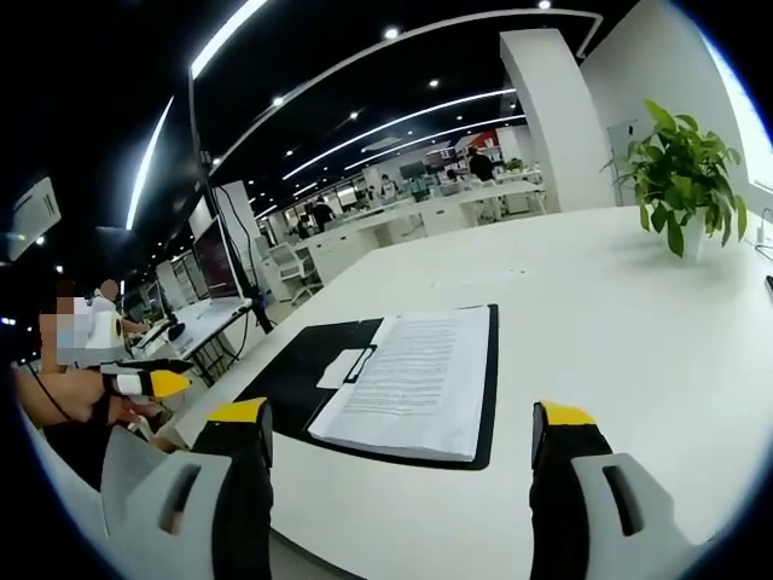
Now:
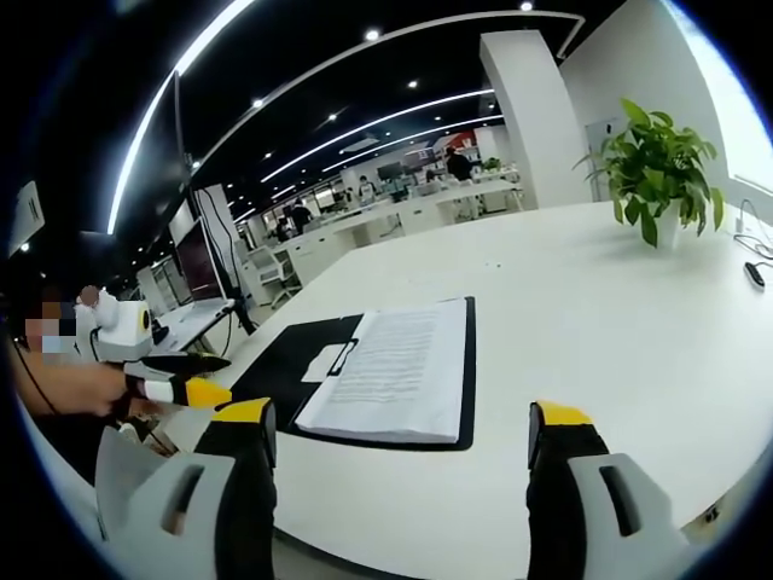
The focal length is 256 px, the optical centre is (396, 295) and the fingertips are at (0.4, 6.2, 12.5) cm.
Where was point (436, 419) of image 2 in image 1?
[453, 436]
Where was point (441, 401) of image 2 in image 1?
[459, 417]
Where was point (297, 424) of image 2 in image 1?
[310, 432]
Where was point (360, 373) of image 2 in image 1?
[377, 383]
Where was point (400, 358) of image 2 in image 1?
[419, 368]
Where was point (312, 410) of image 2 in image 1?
[326, 418]
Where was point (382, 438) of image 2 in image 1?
[396, 452]
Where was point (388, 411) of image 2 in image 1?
[404, 425]
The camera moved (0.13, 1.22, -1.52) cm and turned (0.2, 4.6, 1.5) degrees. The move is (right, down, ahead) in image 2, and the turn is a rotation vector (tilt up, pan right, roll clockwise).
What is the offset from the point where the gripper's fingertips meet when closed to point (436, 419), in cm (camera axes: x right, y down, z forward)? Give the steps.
In image 1: (453, 436)
Lens distortion: too large to triangulate
Depth by eye ≈ 25.1 cm
Right of the camera ≈ 4.3 cm
Down from the camera ≈ 13.4 cm
Offset = (right, down, depth) - fingertips = (4.3, 13.4, 25.1) - (0.4, 6.2, 12.5) = (3.9, 7.2, 12.6) cm
Between the fingers? no
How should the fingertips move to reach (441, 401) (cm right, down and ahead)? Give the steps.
In image 1: (459, 417)
Lens distortion: too large to triangulate
Depth by eye ≈ 27.2 cm
Right of the camera ≈ 5.2 cm
Down from the camera ≈ 12.2 cm
Offset = (right, down, depth) - fingertips = (5.2, 12.2, 27.2) - (0.4, 6.2, 12.5) = (4.8, 6.0, 14.7) cm
Between the fingers? no
